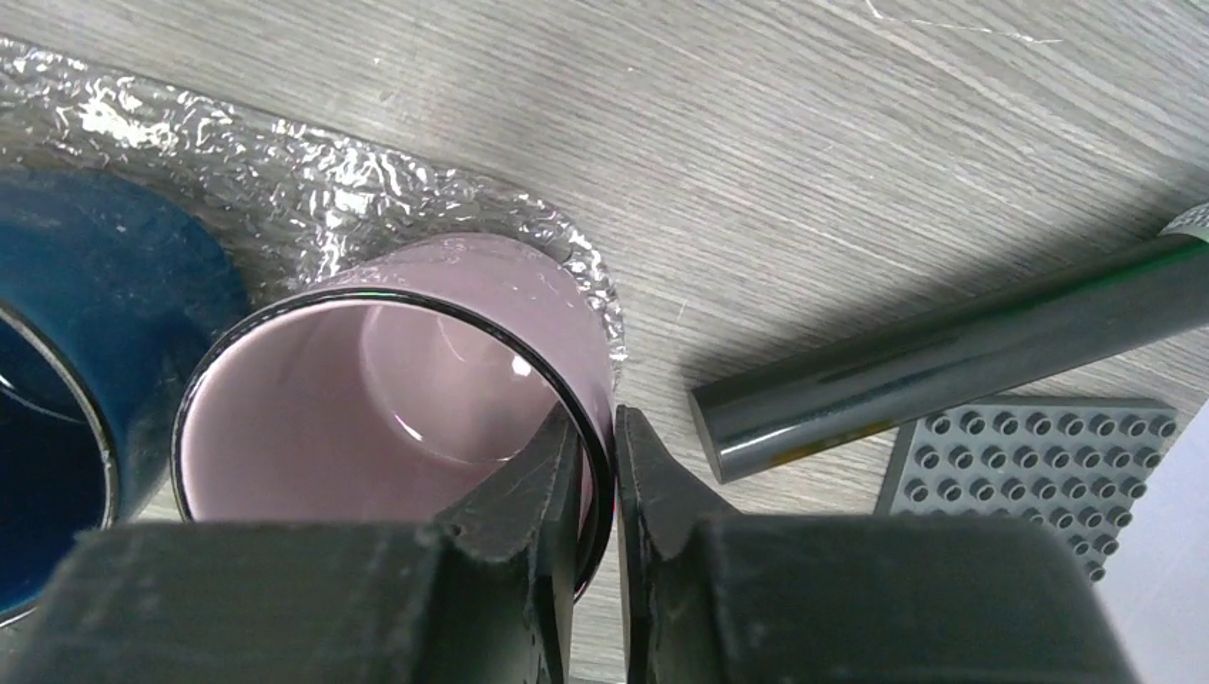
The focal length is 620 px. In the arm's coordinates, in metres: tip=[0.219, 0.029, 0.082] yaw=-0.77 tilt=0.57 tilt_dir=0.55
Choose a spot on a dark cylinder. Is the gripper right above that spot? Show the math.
Dark cylinder: pixel (963, 352)
Going straight down, the gripper lands at: (567, 325)
Gap right in the image: about 0.134 m
Gap up in the image: about -0.006 m
Image right, in the arm's axes = (cos(yaw), sin(yaw)) = (cos(-0.77), sin(-0.77)) = (0.718, -0.696)
Image up, in the arm's axes = (-sin(yaw), cos(yaw)) = (0.696, 0.718)
Move = gap right * image right + gap up * image up = 0.134 * (0.718, -0.696) + (-0.006) * (0.696, 0.718) = (0.092, -0.098) m
Goal = tip + move = (0.219, 0.029) + (0.092, -0.098) = (0.311, -0.069) m
Length of the move = sqrt(0.092^2 + (-0.098)^2) = 0.134 m
Lined up (within 0.02 m)? 0.134 >= 0.02, so no
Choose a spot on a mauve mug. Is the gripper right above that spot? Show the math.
Mauve mug: pixel (379, 388)
Going straight down, the gripper lands at: (567, 325)
Gap right in the image: about -0.062 m
Gap up in the image: about -0.014 m
Image right, in the arm's axes = (cos(yaw), sin(yaw)) = (cos(-0.77), sin(-0.77)) = (0.718, -0.696)
Image up, in the arm's axes = (-sin(yaw), cos(yaw)) = (0.696, 0.718)
Move = gap right * image right + gap up * image up = -0.062 * (0.718, -0.696) + (-0.014) * (0.696, 0.718) = (-0.054, 0.033) m
Goal = tip + move = (0.219, 0.029) + (-0.054, 0.033) = (0.165, 0.062) m
Length of the move = sqrt((-0.054)^2 + 0.033^2) = 0.063 m
Lined up (within 0.02 m)? 0.063 >= 0.02, so no
